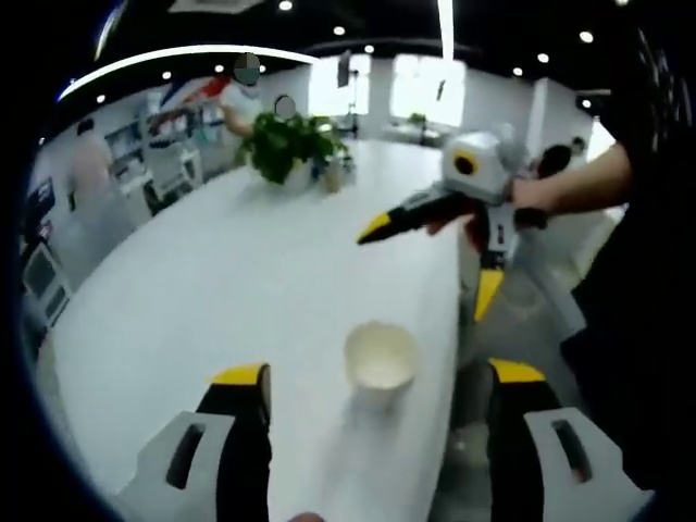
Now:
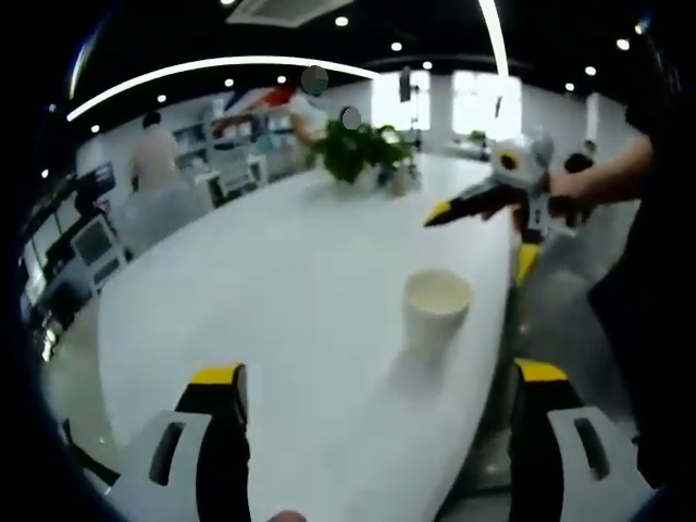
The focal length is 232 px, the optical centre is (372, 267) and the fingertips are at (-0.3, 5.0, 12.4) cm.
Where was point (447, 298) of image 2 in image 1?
[392, 363]
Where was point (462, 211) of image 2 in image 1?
[405, 224]
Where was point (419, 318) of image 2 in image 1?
[364, 387]
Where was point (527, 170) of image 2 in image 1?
[489, 177]
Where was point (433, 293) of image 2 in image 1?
[376, 351]
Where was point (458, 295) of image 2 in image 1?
[404, 358]
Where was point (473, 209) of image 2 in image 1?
[418, 222]
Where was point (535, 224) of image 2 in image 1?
[498, 244]
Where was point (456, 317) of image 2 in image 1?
[405, 384]
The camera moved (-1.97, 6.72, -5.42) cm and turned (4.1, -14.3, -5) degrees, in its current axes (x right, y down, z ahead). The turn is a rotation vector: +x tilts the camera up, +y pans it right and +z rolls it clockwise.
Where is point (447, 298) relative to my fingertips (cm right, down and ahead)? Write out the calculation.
In image 1: (392, 363)
Lens distortion: small
Corrected for the turn = (392, 363) rotated by (-4.1, 14.3, 5) degrees = (444, 393)
Disparity in y = 393 - 298 = 95 px
Pixels from centre = 393 - 267 = 126 px
Depth = (focal length · move down - pixels from centre · move ahead) / disparity = (232 · 6.72 - 126 · (-5.42)) / 95 = (1559.04 - (-682.92)) / 95 = 2241.96 / 95 = 23.6 cm
Right of the camera ≈ 7.9 cm
Down from the camera ≈ 3.3 cm
Offset = (right, down, depth) - fingertips = (7.9, 3.3, 23.6) - (-0.3, 5.0, 12.4) = (8.2, -1.7, 11.2) cm
Would closing now pinch that exact spot? no
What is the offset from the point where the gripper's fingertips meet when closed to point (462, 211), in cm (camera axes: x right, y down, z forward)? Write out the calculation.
In image 1: (405, 224)
Lens distortion: too large to triangulate
Estimated depth ≈ 30.7 cm
Right of the camera ≈ 12.8 cm
Down from the camera ≈ -8.0 cm
Offset = (right, down, depth) - fingertips = (12.8, -8.0, 30.7) - (-0.3, 5.0, 12.4) = (13.1, -13.0, 18.3) cm
Would closing now pinch that exact spot? no
